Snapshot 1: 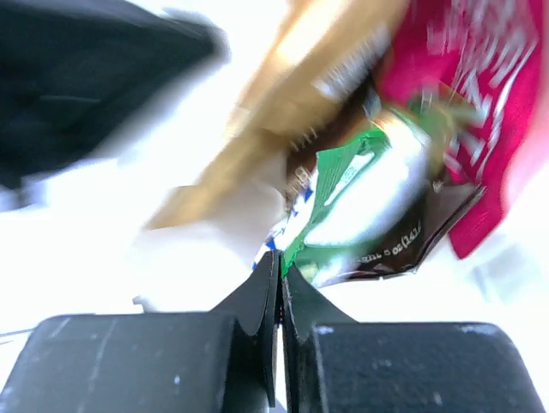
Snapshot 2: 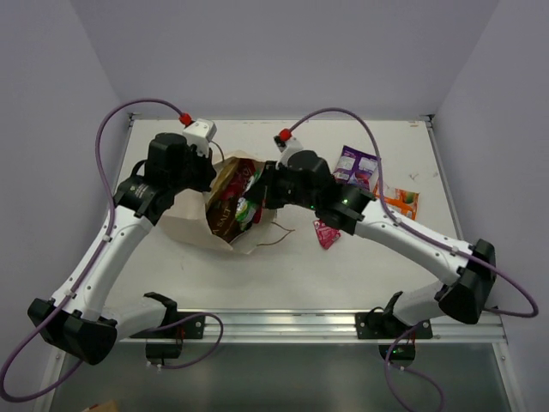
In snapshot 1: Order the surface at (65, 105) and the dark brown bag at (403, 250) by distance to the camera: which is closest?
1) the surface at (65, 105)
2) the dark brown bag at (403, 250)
1) the surface at (65, 105)
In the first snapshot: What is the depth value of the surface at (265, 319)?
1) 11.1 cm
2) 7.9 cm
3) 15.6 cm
2) 7.9 cm
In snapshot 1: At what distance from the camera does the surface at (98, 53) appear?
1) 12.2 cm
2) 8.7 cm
1) 12.2 cm
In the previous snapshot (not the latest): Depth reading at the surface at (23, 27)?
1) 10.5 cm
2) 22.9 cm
1) 10.5 cm
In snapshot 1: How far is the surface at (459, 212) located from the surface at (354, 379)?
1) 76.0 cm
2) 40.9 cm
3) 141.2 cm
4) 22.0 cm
4) 22.0 cm
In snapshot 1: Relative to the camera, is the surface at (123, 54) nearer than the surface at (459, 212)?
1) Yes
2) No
1) Yes
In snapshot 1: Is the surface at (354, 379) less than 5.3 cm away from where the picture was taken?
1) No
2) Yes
2) Yes
